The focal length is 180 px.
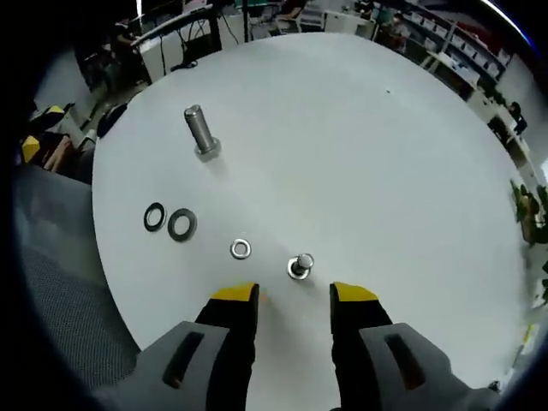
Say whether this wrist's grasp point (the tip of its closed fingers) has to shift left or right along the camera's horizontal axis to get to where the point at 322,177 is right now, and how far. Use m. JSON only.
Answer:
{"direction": "right", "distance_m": 0.027}

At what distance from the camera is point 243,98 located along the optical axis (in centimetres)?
25.5

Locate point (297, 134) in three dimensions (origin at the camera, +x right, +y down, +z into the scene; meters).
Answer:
(0.014, -0.090, 0.219)

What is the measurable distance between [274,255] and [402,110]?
13.73 inches

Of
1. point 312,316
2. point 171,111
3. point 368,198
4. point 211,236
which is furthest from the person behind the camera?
point 171,111

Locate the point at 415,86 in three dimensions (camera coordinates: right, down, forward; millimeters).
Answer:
(380, -350, 345)

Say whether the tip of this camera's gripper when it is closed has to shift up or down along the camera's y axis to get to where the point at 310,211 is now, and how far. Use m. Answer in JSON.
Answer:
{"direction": "up", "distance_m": 0.048}

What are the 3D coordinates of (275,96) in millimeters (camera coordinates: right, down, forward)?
(-18, -176, 257)

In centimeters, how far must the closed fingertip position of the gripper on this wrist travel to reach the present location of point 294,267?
1.9

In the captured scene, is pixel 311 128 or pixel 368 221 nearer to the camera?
pixel 368 221

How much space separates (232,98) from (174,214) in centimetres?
21.1

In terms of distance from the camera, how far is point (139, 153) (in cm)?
21.1

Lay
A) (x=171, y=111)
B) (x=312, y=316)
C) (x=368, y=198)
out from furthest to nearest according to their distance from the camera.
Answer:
(x=171, y=111) > (x=368, y=198) > (x=312, y=316)

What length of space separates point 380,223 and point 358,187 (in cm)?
4.7

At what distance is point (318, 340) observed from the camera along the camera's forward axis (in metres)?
0.127

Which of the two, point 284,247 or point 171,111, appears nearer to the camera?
point 284,247

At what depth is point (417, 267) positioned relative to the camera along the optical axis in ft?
0.499

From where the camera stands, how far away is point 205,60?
363 millimetres

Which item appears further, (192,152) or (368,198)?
(192,152)

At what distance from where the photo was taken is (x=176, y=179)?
19.0cm

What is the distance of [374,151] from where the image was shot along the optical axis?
8.41 inches

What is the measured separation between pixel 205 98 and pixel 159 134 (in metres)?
0.104

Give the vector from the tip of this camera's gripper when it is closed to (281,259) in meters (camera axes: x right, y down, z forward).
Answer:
(-0.016, -0.006, 0.029)

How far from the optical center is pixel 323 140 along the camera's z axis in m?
0.216

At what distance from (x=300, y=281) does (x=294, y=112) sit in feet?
0.720

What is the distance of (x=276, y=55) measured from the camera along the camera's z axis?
35.3 centimetres

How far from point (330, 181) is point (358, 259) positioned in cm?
8.7
